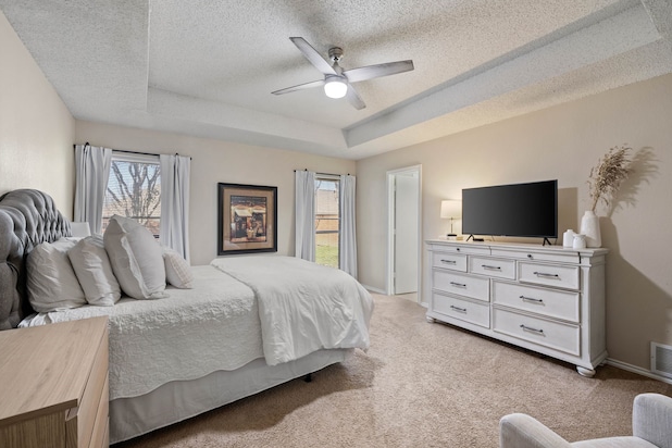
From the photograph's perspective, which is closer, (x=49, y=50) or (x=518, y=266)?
(x=49, y=50)

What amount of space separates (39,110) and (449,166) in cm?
429

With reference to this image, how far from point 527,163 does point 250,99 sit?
10.8ft

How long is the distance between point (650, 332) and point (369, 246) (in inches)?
147

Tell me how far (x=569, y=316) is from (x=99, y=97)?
15.5ft

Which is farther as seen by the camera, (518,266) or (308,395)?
(518,266)

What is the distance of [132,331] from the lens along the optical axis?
64.7 inches

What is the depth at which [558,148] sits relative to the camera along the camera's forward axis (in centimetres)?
309

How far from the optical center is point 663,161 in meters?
2.47

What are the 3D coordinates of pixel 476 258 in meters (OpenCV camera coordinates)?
(1.54, 0.38, 3.32)

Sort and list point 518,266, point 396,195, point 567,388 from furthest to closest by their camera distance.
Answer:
point 396,195, point 518,266, point 567,388

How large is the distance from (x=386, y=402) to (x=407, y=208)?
3.71m

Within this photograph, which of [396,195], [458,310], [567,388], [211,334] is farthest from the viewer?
[396,195]

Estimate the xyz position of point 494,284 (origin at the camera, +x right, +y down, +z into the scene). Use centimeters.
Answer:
(165, 63, 316)

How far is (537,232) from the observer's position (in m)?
3.05

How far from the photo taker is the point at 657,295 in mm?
2524

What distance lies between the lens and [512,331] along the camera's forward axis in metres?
3.00

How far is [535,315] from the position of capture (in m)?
2.83

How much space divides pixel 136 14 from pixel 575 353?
13.2ft

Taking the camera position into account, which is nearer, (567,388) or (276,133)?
(567,388)

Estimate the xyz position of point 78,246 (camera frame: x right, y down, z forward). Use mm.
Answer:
(-1524, 132, 1781)

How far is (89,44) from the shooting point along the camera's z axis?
2.01 meters

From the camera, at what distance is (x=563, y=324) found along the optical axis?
2.64 m
